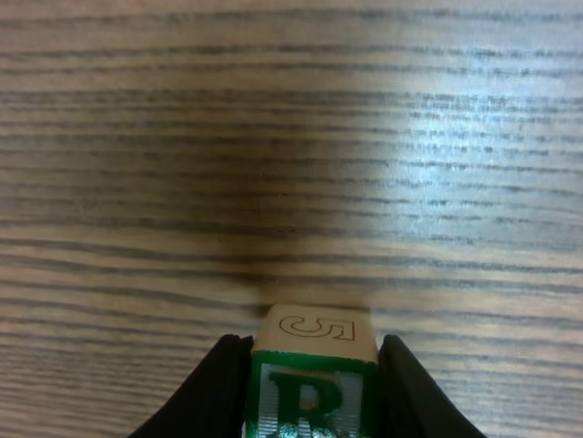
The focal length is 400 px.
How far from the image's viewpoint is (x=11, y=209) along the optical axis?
0.124m

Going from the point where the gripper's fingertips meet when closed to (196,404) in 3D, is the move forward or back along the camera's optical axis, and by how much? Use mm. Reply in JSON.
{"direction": "back", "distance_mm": 32}

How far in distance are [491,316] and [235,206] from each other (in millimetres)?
80

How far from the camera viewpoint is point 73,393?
133mm

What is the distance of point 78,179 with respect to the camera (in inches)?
4.69

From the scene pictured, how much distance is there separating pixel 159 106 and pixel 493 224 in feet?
0.323

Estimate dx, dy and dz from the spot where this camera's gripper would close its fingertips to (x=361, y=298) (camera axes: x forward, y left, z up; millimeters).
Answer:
(19, -19, 11)

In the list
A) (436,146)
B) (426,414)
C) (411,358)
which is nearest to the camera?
(426,414)

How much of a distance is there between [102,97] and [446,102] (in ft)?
0.314

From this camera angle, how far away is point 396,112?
0.104 meters

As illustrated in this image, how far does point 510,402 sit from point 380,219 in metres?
0.067

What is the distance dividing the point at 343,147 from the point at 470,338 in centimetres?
6.6

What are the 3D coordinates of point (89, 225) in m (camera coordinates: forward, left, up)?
(0.121, 0.062, -0.002)

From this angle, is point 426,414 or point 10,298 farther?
point 10,298

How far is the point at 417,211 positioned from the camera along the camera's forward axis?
0.354 feet

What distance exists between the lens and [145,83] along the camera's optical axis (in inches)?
4.40

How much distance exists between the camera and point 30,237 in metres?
0.125

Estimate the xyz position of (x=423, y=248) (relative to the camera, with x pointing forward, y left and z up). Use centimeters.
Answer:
(10.9, -3.7, -0.8)

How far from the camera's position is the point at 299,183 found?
0.111 meters

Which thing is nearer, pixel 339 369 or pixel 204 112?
pixel 339 369

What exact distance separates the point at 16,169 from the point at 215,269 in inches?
2.70

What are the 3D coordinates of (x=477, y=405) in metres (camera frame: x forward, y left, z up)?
(0.115, -0.056, -0.055)

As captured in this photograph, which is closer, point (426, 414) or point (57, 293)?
point (426, 414)

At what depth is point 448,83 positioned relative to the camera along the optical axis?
0.101 meters

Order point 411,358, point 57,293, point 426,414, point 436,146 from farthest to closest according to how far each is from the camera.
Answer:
point 57,293
point 436,146
point 411,358
point 426,414

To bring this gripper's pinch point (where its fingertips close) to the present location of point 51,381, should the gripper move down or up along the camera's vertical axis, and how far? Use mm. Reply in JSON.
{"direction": "down", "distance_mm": 21}

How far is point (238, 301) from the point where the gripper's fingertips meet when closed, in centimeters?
3.1
